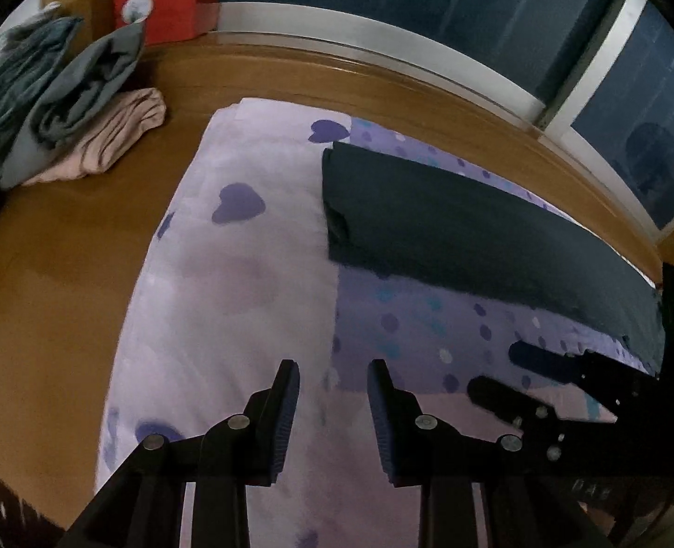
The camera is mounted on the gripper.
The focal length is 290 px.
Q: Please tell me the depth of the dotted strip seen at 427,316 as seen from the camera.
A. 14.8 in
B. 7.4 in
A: B
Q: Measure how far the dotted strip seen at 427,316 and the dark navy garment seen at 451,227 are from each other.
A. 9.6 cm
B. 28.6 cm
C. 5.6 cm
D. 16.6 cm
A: A
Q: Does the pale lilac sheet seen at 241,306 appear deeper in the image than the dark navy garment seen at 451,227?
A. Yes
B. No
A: B
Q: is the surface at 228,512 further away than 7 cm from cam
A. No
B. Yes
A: A
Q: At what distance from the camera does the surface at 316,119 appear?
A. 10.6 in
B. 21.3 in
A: A
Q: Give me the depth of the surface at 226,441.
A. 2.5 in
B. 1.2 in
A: A
